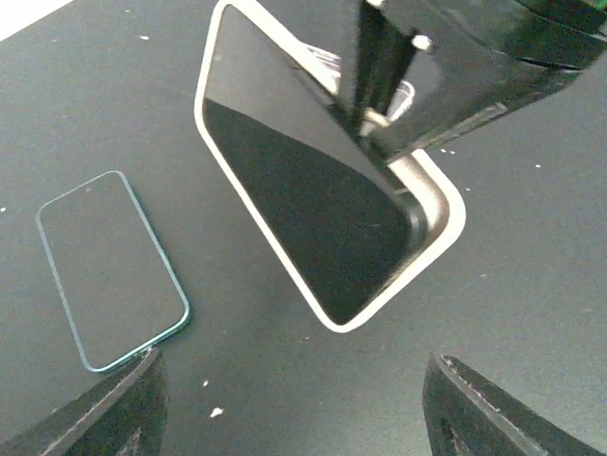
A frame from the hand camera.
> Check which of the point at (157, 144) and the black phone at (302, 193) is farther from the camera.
The point at (157, 144)
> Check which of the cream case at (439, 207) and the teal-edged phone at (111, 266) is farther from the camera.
The teal-edged phone
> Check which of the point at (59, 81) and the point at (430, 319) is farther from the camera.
The point at (59, 81)
